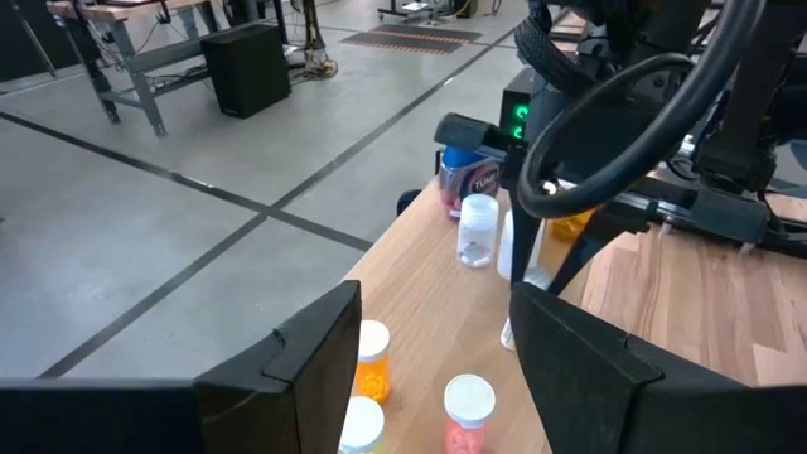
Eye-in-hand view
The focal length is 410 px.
Operator: Keeping the blue bottle at (457, 178) still, would the gripper need to go left to be in line with it? (Y/N)
Robot: N.
Operator: How does the blue bottle at (457, 178) compare with the orange bottle at (372, 360) in distance from the camera? Answer farther or closer.
Robot: farther
Operator: Looking at the frame, which way is the blue bottle at (457, 178) from the orange bottle at (372, 360), up or down?
Robot: up
Operator: On which side of the orange bottle at (372, 360) does the gripper appear in the picture, right or left?
Robot: right
